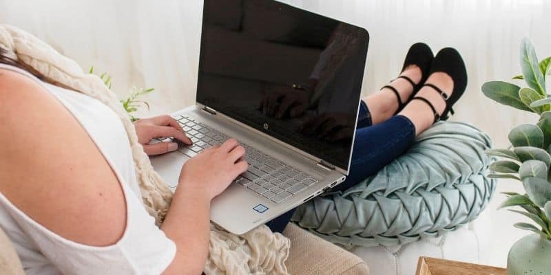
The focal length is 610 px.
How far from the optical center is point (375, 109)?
157 cm

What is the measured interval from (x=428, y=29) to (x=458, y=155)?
24.8 inches

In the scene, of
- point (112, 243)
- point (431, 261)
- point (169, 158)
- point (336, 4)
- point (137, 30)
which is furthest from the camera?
point (137, 30)

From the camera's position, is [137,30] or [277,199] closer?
[277,199]

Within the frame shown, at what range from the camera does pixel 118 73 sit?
2.35m

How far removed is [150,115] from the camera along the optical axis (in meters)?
2.25

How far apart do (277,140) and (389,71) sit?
913mm

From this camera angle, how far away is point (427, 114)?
1.51 m

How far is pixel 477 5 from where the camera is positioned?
5.81 ft

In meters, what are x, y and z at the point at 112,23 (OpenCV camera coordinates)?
(-0.62, -0.43, 2.29)

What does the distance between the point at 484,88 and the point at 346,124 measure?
10.0 inches

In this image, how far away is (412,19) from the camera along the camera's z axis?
188 cm

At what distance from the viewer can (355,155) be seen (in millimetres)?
1282

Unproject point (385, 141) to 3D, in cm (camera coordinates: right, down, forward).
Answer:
(24, 1, 133)

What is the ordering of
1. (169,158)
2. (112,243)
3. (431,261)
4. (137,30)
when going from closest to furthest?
1. (112,243)
2. (431,261)
3. (169,158)
4. (137,30)

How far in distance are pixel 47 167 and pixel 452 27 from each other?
149 cm

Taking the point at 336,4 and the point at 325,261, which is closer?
the point at 325,261

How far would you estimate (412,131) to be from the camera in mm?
1420

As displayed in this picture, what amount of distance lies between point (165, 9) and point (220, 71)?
105 cm

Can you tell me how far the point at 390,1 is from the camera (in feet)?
6.07

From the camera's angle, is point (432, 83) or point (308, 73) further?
point (432, 83)

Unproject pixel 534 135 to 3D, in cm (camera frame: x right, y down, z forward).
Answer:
(36, 0, 84)

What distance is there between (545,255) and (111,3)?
1843 mm
